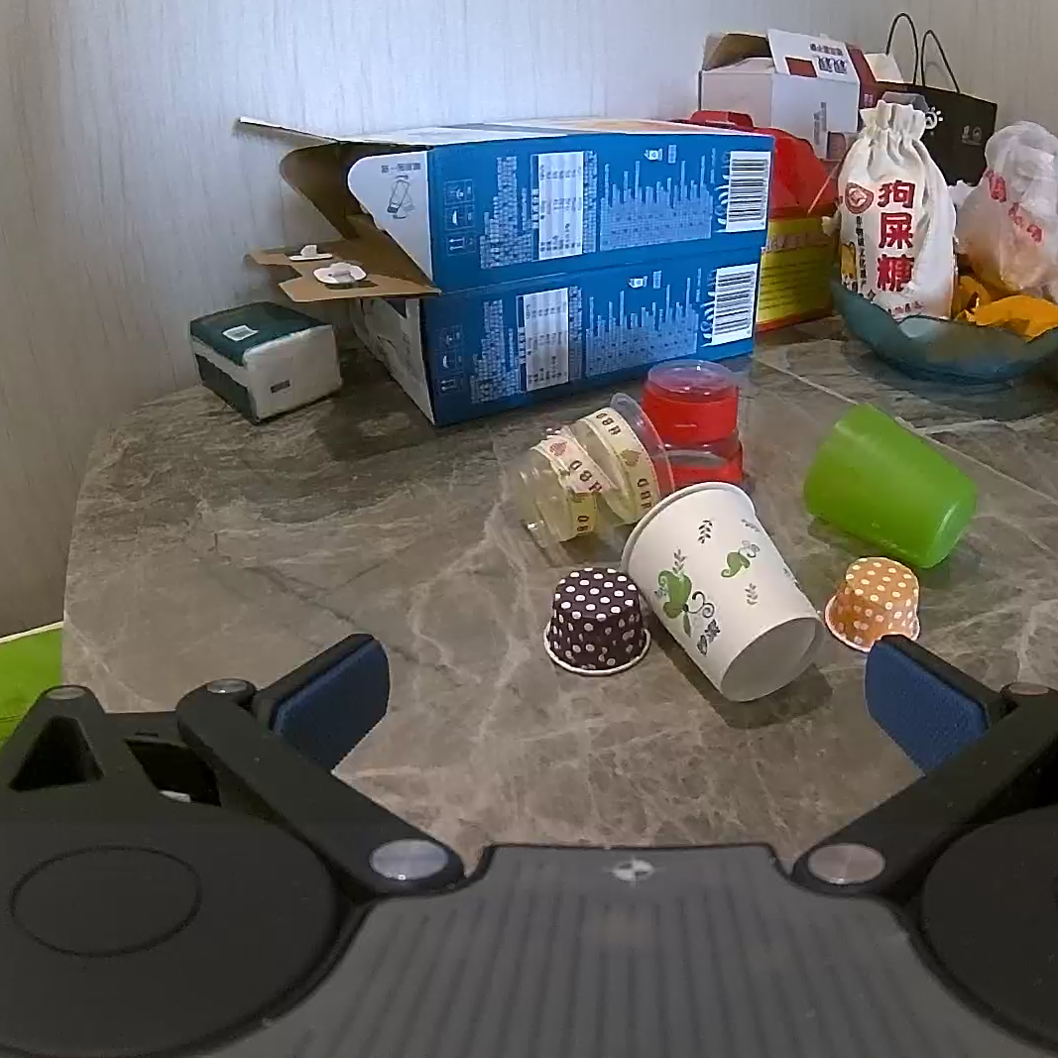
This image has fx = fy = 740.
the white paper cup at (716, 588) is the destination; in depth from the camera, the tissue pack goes closer
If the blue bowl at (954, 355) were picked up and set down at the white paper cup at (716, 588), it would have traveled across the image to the left.
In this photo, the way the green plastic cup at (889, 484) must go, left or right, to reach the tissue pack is left.
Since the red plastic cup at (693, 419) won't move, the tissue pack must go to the right in the image to meet it.
